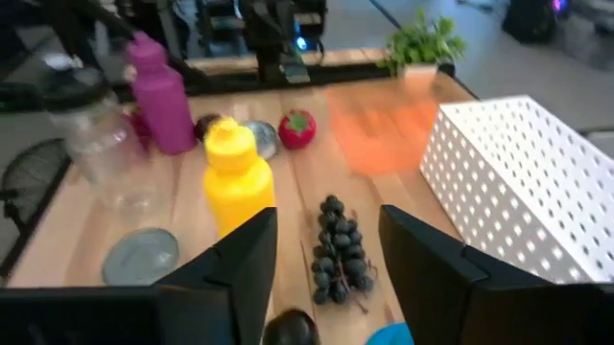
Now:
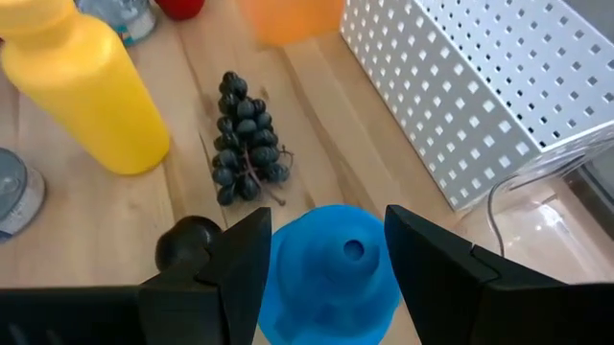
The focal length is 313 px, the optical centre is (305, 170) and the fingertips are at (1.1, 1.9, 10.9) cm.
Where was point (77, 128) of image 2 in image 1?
[228, 226]
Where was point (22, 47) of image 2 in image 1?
[219, 172]
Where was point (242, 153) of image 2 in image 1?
[336, 262]
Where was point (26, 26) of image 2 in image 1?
[232, 165]
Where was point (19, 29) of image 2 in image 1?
[229, 167]
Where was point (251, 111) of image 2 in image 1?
[347, 229]
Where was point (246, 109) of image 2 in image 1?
[343, 226]
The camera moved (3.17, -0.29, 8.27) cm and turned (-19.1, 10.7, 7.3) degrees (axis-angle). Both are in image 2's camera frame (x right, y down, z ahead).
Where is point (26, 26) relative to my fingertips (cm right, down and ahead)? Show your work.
Match in image 1: (232, 165)
Lens distortion: small
With the camera's turn undone = (232, 165) rotated by (19.1, -10.7, -7.3) degrees = (152, 67)
Disparity in x = 152 - 26 = 126 px
Pixels from centre = 152 - 305 = -153 px
Depth = (focal length × move right - pixels from centre × move ahead) / disparity = (313 × 3.17 - (-153) × 8.27) / 126 = (992.21 - (-1265.31)) / 126 = 2257.52 / 126 = 17.9 cm
Right of the camera ≈ -16.1 cm
Down from the camera ≈ -8.3 cm
Offset = (right, down, depth) - fingertips = (-16.1, -8.3, 17.9) - (1.1, 1.9, 10.9) = (-17.2, -10.2, 7.0) cm
Between the fingers? no
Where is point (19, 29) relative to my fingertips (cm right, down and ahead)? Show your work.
Match in image 1: (229, 167)
Lens distortion: small
With the camera's turn undone = (229, 167) rotated by (19.1, -10.7, -7.3) degrees = (149, 70)
Disparity in x = 149 - 19 = 130 px
Pixels from centre = 149 - 305 = -156 px
Depth = (focal length × move right - pixels from centre × move ahead) / disparity = (313 × 3.17 - (-156) × 8.27) / 130 = (992.21 - (-1290.12)) / 130 = 2282.33 / 130 = 17.6 cm
Right of the camera ≈ -16.2 cm
Down from the camera ≈ -8.0 cm
Offset = (right, down, depth) - fingertips = (-16.2, -8.0, 17.6) - (1.1, 1.9, 10.9) = (-17.3, -9.9, 6.7) cm
Between the fingers? no
